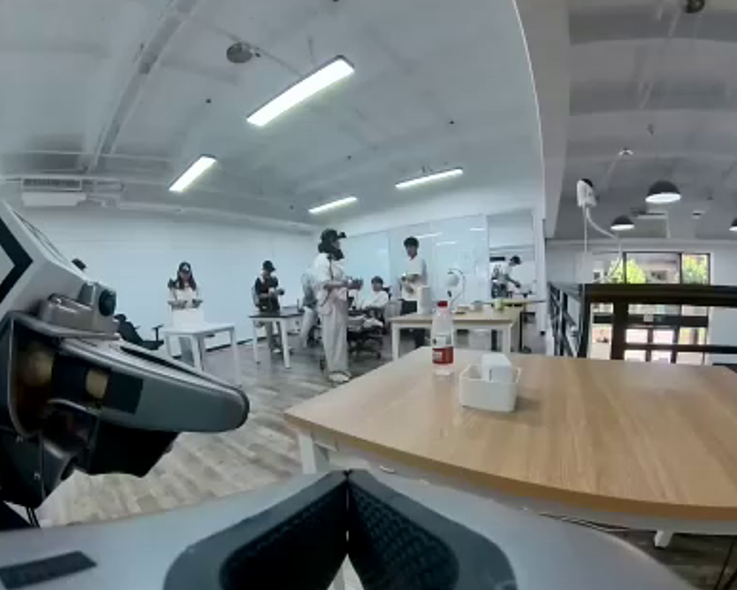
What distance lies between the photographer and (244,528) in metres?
0.06

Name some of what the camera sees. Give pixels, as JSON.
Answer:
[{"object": "table", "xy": [635, 440]}]

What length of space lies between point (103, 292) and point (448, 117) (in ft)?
15.67

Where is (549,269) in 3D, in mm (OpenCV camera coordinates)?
(3510, -570, 5172)

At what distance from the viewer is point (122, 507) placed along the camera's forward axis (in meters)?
0.93

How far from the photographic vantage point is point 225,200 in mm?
5345

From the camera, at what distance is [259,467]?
144.2 cm

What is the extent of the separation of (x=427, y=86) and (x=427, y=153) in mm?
1793

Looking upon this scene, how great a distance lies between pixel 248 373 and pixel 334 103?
3.82 m

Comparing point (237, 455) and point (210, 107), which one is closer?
point (237, 455)

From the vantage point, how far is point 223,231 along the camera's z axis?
5.30 meters

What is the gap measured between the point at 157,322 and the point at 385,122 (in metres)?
4.79

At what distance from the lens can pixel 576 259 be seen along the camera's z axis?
16.232ft

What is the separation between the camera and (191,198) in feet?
15.67

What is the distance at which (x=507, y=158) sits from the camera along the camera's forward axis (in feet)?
15.83

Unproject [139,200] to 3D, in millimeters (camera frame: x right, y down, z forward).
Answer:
(-3793, -1713, 3995)

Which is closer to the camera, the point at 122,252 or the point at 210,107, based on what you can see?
the point at 210,107

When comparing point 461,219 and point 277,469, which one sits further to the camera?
point 461,219
